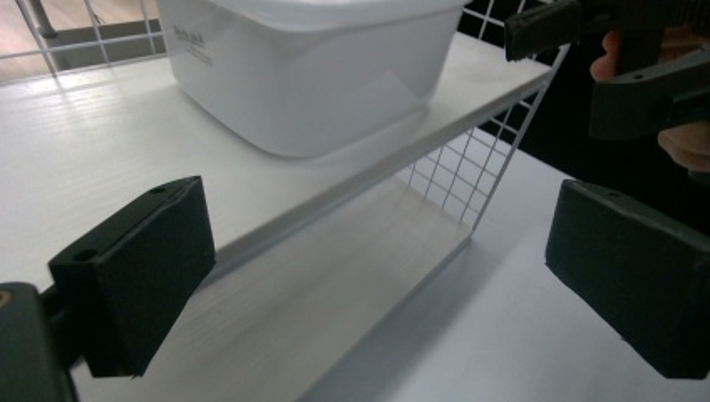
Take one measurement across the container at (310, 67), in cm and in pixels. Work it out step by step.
Actual span ~ 13.5 cm
Edges: (176, 78), (439, 78)
Span in pixels = 439 - 176 = 263 px
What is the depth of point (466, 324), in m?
0.34
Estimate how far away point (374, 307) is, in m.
0.32
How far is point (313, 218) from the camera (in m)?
0.14
